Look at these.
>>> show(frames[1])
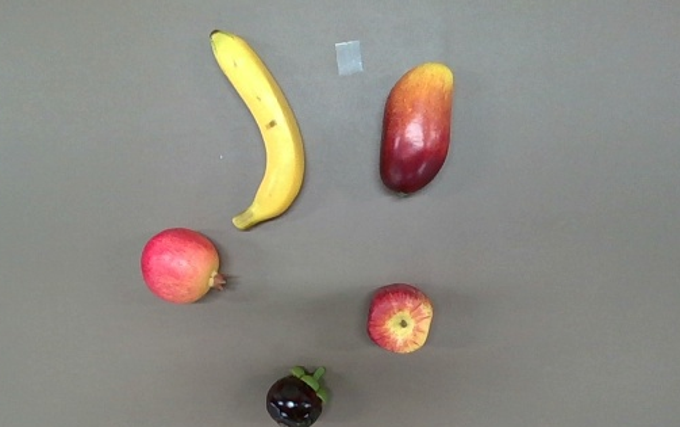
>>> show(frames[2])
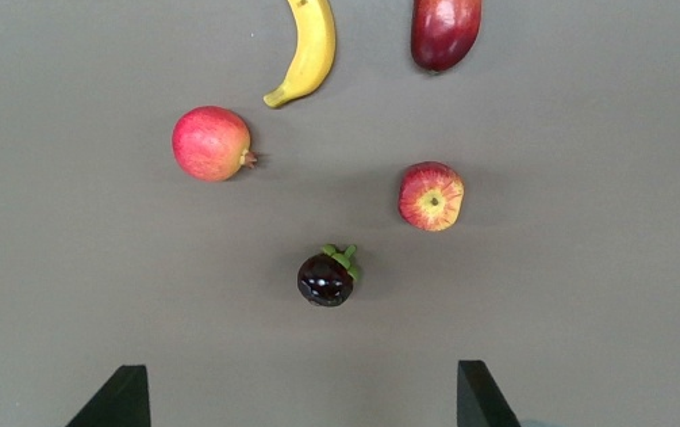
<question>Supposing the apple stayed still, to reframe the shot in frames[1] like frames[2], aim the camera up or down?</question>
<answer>down</answer>
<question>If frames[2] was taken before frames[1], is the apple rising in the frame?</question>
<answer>no</answer>
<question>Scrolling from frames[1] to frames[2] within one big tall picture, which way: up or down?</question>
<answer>down</answer>
